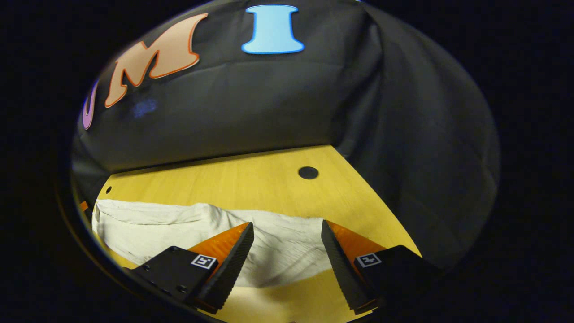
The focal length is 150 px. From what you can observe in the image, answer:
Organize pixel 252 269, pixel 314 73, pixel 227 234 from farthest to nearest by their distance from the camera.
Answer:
pixel 314 73
pixel 252 269
pixel 227 234

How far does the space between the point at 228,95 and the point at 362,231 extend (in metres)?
0.435

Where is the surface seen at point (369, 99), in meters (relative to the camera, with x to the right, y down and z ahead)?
(0.262, -0.238, 0.362)

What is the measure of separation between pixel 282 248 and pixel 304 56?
446 millimetres

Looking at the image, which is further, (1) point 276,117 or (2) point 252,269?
(1) point 276,117

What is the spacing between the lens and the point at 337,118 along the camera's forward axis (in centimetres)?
39.5

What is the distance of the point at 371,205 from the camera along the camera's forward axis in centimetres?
27.1

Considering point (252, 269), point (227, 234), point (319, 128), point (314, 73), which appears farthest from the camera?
point (319, 128)

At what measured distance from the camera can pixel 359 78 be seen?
31.0 cm

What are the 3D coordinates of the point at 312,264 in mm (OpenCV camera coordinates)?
(36, 161, 159)

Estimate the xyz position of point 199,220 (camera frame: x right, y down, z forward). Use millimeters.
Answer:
(-158, 112, 206)

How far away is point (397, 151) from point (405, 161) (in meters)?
0.055

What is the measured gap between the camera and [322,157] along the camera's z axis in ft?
1.363

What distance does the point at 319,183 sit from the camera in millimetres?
328

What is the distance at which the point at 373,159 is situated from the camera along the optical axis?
51.7 centimetres

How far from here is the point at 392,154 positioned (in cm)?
44.7

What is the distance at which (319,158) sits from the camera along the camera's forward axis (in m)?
0.412

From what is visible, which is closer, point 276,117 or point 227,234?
point 227,234

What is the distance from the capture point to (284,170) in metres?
0.362

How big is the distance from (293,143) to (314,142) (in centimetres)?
7.1

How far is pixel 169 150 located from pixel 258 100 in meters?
0.300

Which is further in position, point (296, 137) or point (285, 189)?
point (296, 137)

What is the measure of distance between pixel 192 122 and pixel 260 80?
0.203 meters
